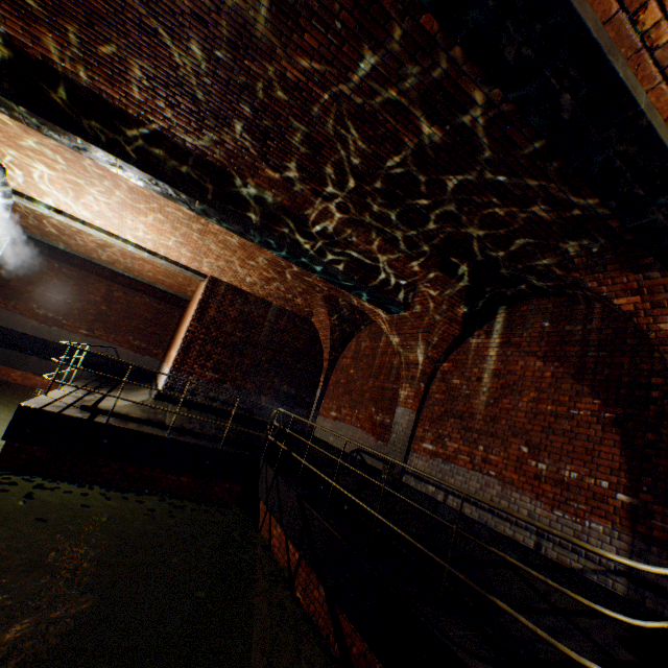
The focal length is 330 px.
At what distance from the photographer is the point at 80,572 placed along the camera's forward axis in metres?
6.77

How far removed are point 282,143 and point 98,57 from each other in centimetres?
226

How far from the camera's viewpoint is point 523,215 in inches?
163

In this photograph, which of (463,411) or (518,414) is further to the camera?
(463,411)

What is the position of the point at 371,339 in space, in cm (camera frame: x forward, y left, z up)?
(1059, -117, -18)

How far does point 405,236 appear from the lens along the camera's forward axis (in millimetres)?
5582

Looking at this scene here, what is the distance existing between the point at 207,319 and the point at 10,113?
615 centimetres

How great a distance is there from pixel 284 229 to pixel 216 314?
5286 mm

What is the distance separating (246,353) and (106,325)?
441 inches

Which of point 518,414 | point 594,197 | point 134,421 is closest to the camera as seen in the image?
point 594,197

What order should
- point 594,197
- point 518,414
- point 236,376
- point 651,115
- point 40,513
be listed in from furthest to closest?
1. point 236,376
2. point 40,513
3. point 518,414
4. point 594,197
5. point 651,115

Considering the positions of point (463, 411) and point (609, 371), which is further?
point (463, 411)

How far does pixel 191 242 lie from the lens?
895 cm

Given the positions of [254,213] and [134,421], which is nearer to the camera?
[254,213]

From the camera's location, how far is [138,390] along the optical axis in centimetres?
1147

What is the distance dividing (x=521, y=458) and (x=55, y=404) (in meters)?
9.26

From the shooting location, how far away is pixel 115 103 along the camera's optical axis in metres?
4.45

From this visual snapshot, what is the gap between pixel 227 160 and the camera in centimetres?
493

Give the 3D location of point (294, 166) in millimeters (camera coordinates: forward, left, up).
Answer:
(4750, 557, 2382)

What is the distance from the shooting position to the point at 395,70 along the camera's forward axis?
2891 millimetres

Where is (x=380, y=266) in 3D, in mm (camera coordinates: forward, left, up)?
(6559, -912, 1322)

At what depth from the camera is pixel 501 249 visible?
507 cm

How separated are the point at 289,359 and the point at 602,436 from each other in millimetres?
8654
